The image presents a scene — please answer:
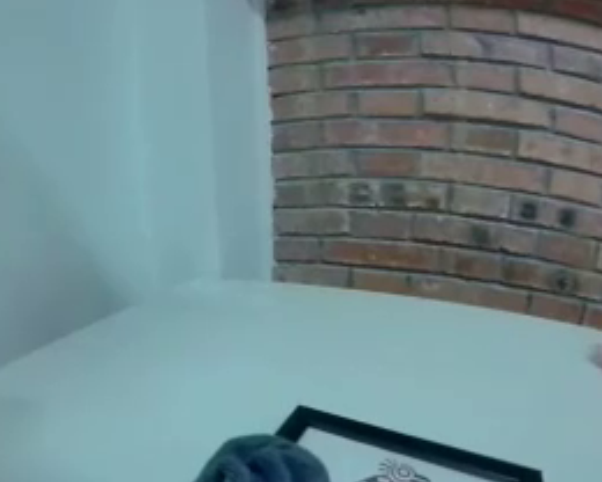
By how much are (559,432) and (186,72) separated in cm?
69.1

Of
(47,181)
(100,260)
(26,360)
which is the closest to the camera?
(26,360)

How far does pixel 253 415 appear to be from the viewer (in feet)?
0.704

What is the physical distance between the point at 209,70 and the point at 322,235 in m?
0.382

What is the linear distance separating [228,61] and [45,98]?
0.322 metres

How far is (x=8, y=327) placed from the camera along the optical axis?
0.363 meters

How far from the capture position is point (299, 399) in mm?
239

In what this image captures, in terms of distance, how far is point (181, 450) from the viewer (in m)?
0.173

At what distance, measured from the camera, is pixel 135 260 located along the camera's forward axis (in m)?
0.623

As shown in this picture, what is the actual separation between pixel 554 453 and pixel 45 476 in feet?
1.092

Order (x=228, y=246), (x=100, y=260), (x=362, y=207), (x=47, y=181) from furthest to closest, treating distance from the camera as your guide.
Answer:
(x=362, y=207)
(x=228, y=246)
(x=100, y=260)
(x=47, y=181)

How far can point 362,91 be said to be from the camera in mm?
729

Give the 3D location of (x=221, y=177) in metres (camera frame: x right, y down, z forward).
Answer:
(-0.136, -0.115, 0.632)

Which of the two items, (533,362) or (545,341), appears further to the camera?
(545,341)

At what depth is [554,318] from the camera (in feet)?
2.129

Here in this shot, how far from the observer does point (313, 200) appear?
0.775m

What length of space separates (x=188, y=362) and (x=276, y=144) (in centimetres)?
58.7

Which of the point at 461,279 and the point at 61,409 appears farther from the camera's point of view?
the point at 461,279

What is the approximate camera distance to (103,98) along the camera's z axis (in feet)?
1.847

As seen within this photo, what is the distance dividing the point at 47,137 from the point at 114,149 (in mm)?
136

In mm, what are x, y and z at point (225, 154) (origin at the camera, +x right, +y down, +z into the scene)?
(-130, -159, 650)

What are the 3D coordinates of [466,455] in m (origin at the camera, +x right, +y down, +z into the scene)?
(0.101, 0.113, 0.169)

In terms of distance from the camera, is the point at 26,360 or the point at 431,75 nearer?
the point at 26,360
